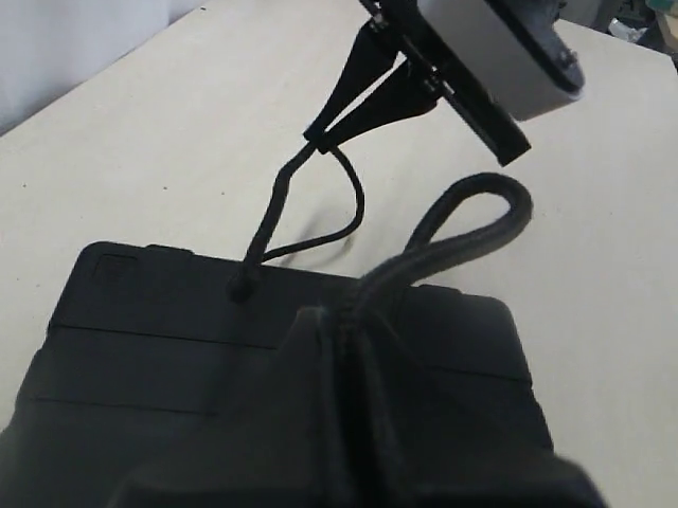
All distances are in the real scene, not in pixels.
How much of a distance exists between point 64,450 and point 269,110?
39.2 cm

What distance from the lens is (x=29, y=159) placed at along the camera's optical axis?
42.9 cm

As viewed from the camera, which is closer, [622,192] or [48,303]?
[48,303]

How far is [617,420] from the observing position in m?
0.366

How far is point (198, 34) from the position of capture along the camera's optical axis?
631 millimetres

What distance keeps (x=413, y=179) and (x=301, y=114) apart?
0.141 m

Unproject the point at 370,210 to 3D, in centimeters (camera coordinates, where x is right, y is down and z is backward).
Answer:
(3.0, -1.8, -46.8)

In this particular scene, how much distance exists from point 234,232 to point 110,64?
0.270 meters

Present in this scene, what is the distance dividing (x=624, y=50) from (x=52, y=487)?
99.1 centimetres

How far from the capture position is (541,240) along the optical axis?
1.595 ft

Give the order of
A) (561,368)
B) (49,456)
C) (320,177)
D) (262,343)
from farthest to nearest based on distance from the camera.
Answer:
(320,177), (561,368), (262,343), (49,456)

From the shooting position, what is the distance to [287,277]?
1.052ft

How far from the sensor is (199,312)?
0.948 ft

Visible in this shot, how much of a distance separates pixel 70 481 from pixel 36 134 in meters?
0.329

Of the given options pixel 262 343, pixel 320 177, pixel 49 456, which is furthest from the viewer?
pixel 320 177

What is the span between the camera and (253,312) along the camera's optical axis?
297mm

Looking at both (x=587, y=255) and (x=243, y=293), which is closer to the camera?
(x=243, y=293)

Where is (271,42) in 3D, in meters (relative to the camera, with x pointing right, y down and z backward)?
(-0.081, -0.235, -0.655)

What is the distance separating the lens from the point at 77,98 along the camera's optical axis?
0.497m

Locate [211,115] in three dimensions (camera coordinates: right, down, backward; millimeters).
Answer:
(-125, -114, -521)

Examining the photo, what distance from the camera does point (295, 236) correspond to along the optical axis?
427mm

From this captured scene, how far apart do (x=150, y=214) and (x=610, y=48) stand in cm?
82.2

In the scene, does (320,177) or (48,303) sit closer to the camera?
(48,303)
